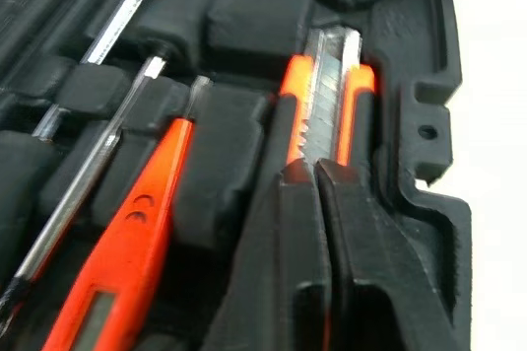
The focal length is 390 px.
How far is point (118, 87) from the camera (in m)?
0.12
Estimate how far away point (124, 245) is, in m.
0.09
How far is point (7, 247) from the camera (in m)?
0.09
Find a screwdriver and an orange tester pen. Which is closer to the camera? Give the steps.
Screwdriver: pixel (93, 180), depth ≈ 10.2 cm
Orange tester pen: pixel (121, 283), depth ≈ 8.2 cm
Comparison: 8.2 < 10.2
Answer: orange tester pen
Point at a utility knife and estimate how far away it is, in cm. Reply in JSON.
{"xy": [324, 102], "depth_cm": 11.8}
